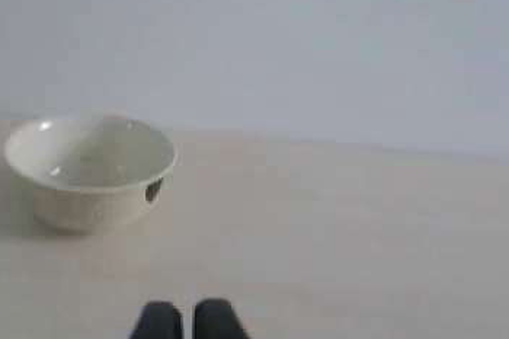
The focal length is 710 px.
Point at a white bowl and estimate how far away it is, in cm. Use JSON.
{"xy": [90, 170], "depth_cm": 58.3}
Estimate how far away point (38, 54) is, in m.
0.670
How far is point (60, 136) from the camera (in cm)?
57.3
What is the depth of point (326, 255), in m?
0.524
